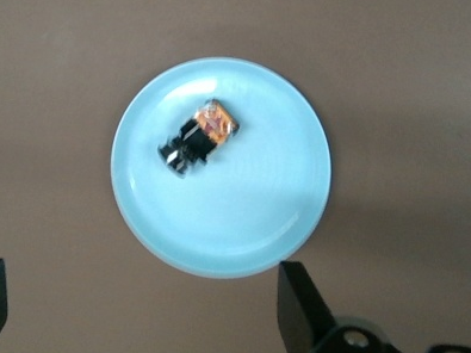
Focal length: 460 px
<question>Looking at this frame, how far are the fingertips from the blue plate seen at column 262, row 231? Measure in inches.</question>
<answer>Distance is 9.9 in.</answer>
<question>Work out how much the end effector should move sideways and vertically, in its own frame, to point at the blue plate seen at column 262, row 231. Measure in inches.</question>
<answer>You'd move 3.5 in to the right and 2.4 in down.</answer>
